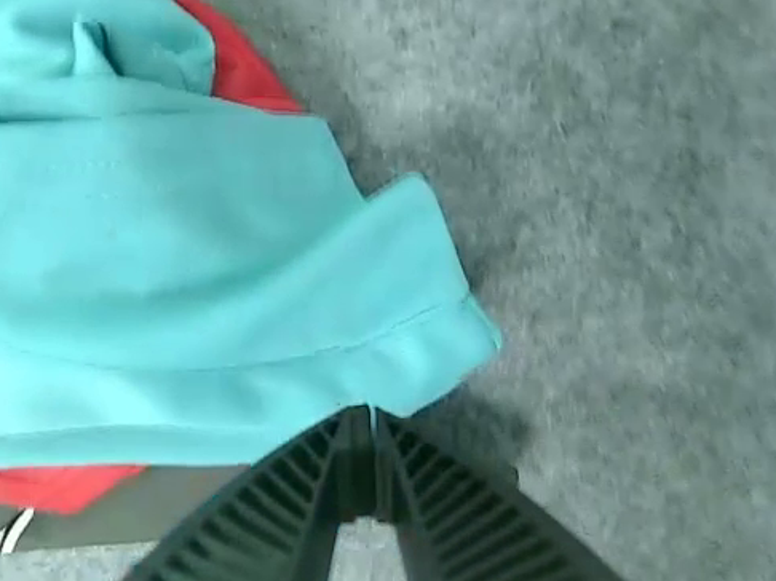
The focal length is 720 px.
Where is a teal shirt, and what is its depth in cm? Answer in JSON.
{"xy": [146, 272], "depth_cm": 16.4}
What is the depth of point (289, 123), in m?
0.20
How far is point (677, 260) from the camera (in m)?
0.25
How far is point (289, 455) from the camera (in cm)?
11.5
